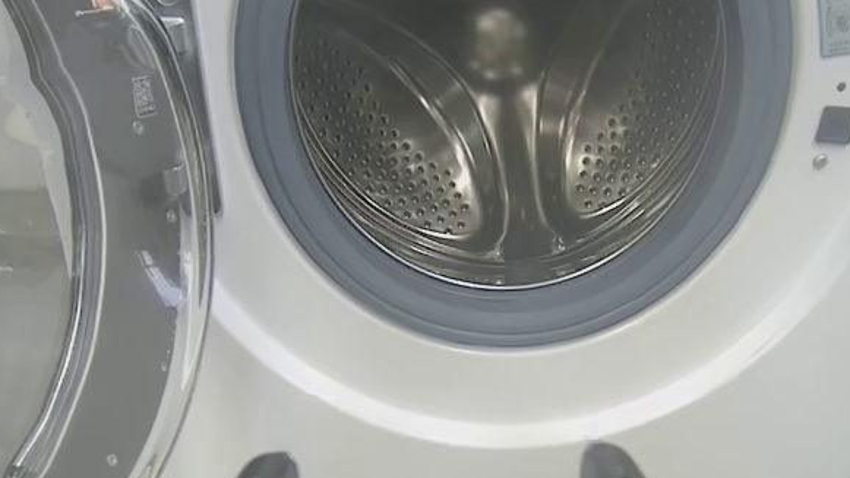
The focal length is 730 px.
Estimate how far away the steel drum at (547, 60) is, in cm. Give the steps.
Actual size ≈ 26.2 cm
Edges: (293, 60), (721, 60)
Size in pixels = 721 - 293 = 428 px
Depth = focal length * actual size / size in pixels = 730 * 26.2 / 428 = 44.7 cm
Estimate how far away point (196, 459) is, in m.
0.555
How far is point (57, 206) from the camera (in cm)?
33.0
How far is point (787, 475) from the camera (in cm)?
55.4
